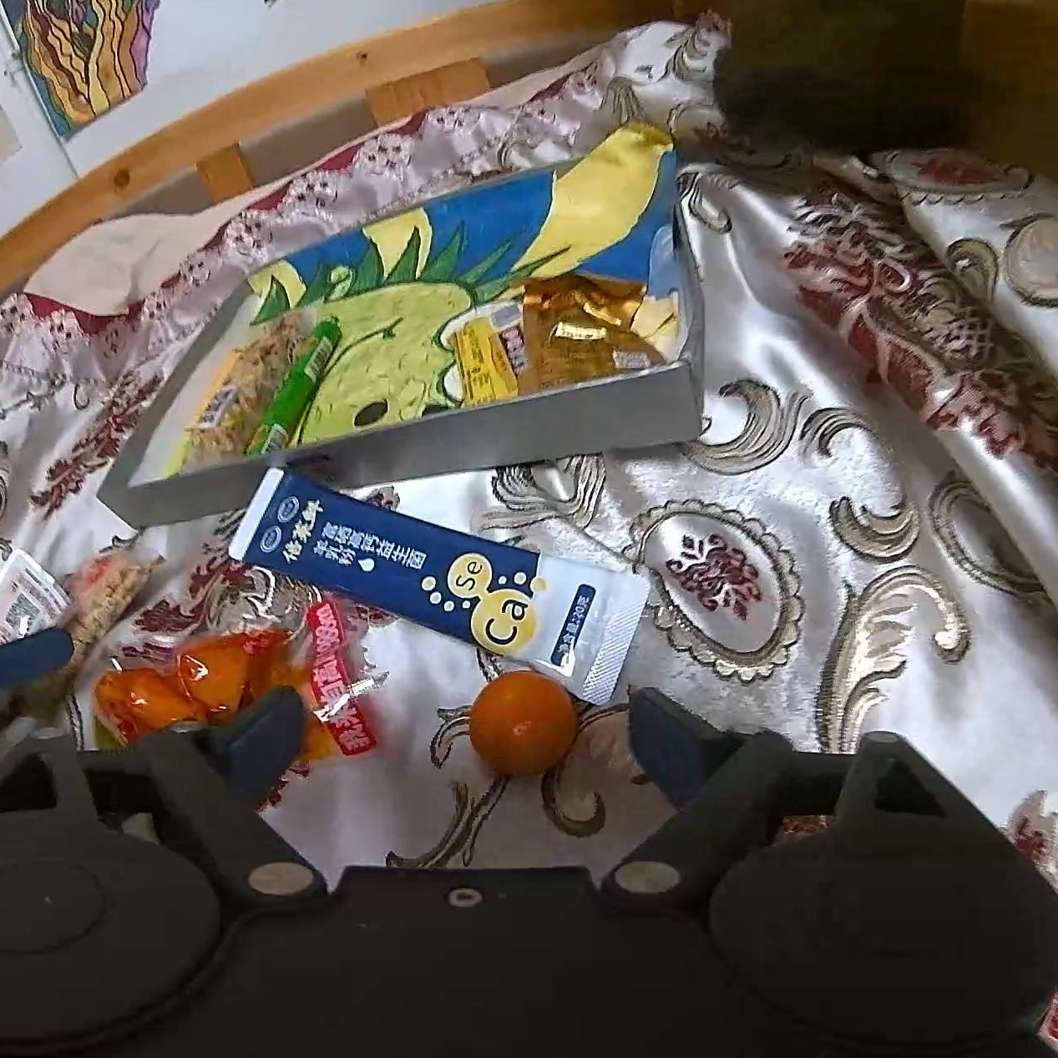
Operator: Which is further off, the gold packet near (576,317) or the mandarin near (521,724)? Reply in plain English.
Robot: The more distant is the gold packet.
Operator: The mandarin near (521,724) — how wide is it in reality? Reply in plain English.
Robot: Something like 35 mm.
